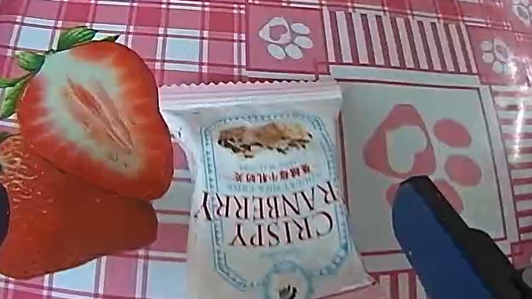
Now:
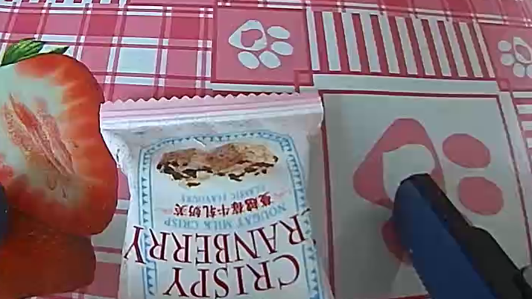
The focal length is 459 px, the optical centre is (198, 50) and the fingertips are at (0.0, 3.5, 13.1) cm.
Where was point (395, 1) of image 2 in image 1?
[396, 3]
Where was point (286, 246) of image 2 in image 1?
[322, 205]
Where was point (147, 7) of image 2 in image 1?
[187, 1]
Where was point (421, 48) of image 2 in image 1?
[417, 45]
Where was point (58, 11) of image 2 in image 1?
[106, 2]
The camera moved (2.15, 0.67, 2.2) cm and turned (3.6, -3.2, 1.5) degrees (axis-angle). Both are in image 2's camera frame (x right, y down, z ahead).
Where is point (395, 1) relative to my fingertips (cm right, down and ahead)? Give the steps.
In image 1: (396, 3)
Lens distortion: too large to triangulate
Depth by eye ~ 14.9 cm
Right of the camera ~ 6.9 cm
Down from the camera ~ -1.7 cm
Offset = (right, down, depth) - fingertips = (6.9, -1.7, 14.9) - (0.0, 3.5, 13.1) = (6.9, -5.2, 1.8) cm
Would the fingertips close on that exact spot? no
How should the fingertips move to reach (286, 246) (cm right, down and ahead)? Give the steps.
In image 1: (322, 205)
Lens distortion: noticeable, but triangulation still works here
Corrected for the turn = (322, 205) rotated by (-3.6, 3.2, -1.5) degrees = (358, 237)
Disparity in x = 358 - 286 = 72 px
Pixels from centre = 358 - 198 = 160 px
Depth = (focal length * move right - pixels from centre * move ahead) / disparity = (459 * 2.15 - 160 * 2.2) / 72 = (986.85 - 352) / 72 = 634.85 / 72 = 8.8 cm
Right of the camera ~ 1.8 cm
Down from the camera ~ 4.1 cm
Offset = (right, down, depth) - fingertips = (1.8, 4.1, 8.8) - (0.0, 3.5, 13.1) = (1.8, 0.6, -4.3) cm
Would the fingertips close on that exact spot? maybe
